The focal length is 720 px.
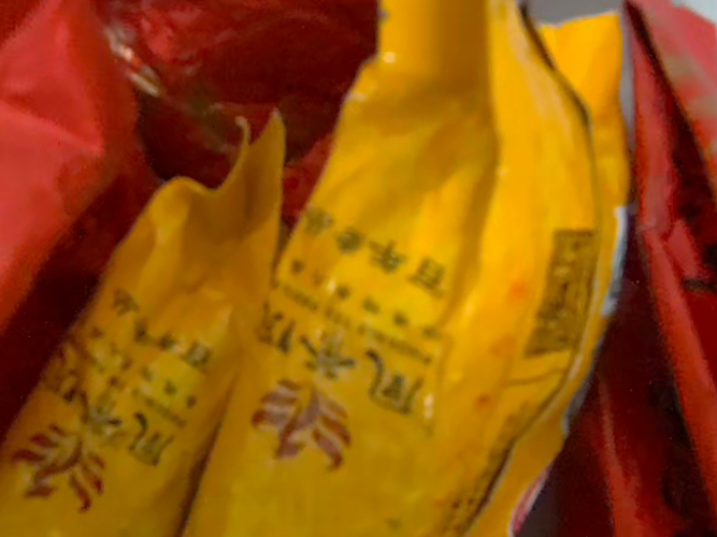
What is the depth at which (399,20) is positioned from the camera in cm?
7.4

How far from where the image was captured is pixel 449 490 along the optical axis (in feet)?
0.24

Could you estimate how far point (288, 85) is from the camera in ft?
0.36

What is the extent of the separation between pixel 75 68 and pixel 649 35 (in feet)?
0.24

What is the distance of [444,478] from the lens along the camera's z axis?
0.07m

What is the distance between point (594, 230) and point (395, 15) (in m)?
0.03

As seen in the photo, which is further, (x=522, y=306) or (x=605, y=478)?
(x=605, y=478)

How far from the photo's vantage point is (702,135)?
0.308 feet

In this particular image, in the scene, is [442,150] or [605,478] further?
[605,478]

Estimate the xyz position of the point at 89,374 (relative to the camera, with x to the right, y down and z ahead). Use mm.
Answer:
(-29, 11, 75)

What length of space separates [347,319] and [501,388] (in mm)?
17

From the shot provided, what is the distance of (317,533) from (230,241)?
3.1 centimetres

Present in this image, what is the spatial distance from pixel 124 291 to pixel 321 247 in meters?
0.02

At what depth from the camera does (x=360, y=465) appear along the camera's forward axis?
0.232 feet

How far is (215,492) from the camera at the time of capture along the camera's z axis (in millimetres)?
74

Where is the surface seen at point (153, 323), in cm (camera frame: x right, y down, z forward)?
(-2.2, 0.6, 7.5)

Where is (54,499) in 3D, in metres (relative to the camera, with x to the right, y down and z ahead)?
(-0.033, 0.024, 0.073)

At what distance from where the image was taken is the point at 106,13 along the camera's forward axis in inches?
3.68

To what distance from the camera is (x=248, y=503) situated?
0.07 metres

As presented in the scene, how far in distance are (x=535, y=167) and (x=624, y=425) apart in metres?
0.04
